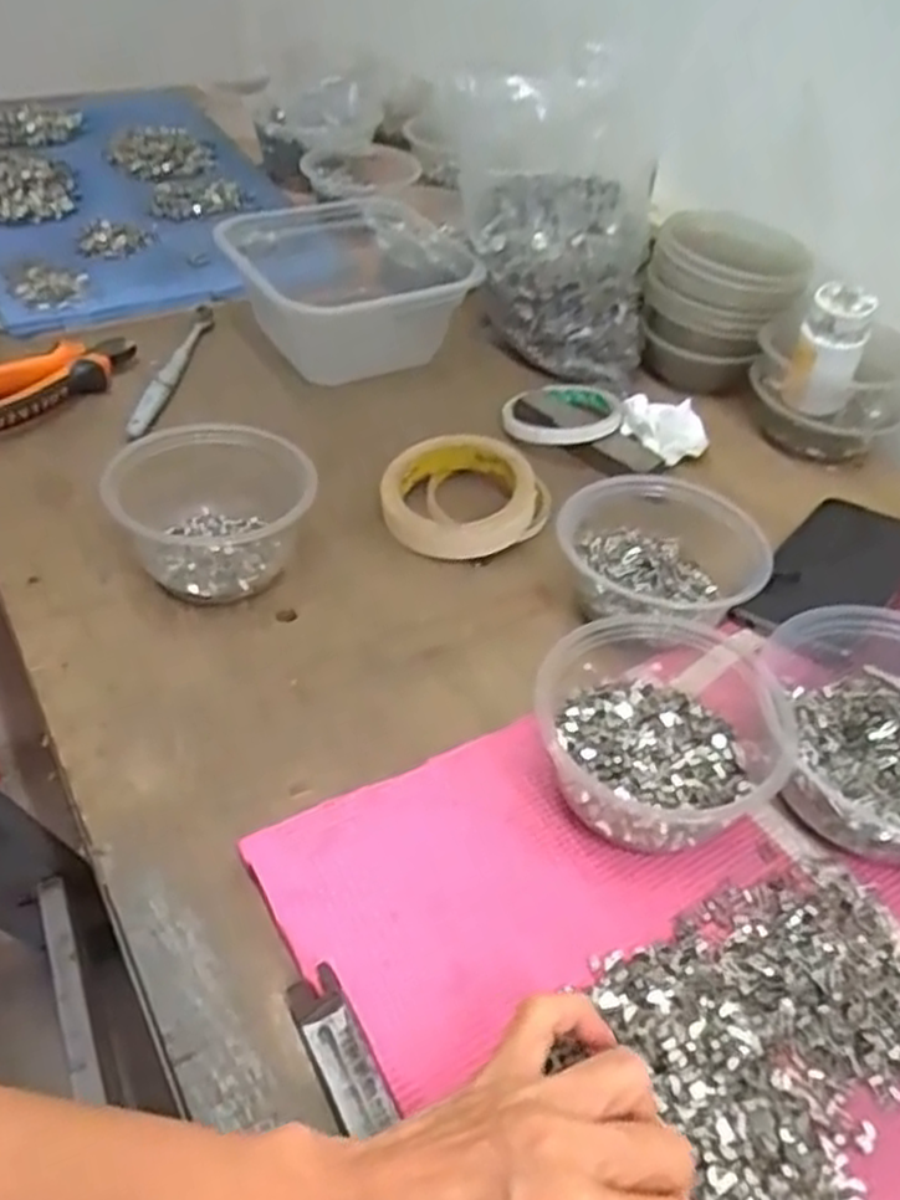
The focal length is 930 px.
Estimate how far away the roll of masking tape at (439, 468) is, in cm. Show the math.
Endpoints: (380, 497), (550, 497)
True size: about 11.1 cm
Size in the image = 550 - 380 = 170 px
Distance from the camera = focal length * true size / size in the image = 930 * 11.1 / 170 = 60.7 cm
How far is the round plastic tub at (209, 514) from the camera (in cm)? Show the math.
Endpoints: (99, 494), (317, 494)
True size: about 12.8 cm
Size in the image = 317 - 99 = 218 px
Distance from the camera = focal length * true size / size in the image = 930 * 12.8 / 218 = 54.6 cm
